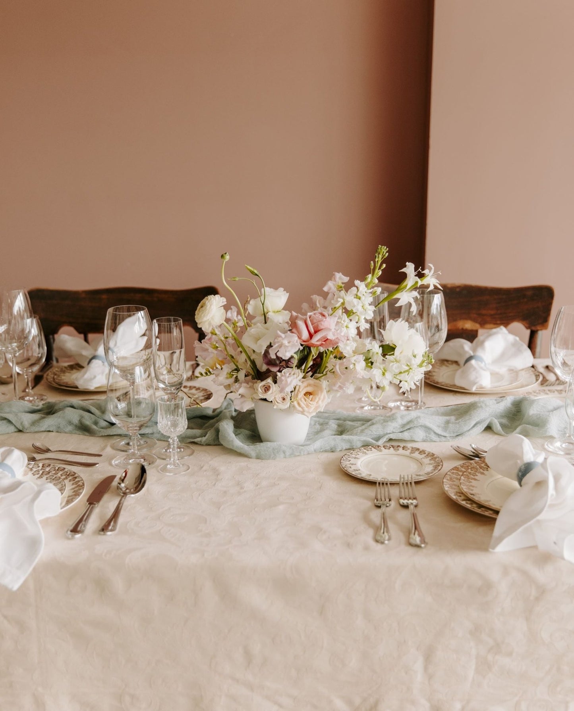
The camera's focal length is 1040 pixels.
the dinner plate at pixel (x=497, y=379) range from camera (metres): 2.09
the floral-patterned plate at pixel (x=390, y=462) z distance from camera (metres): 1.66
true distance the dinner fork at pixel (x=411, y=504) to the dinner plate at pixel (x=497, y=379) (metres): 0.66
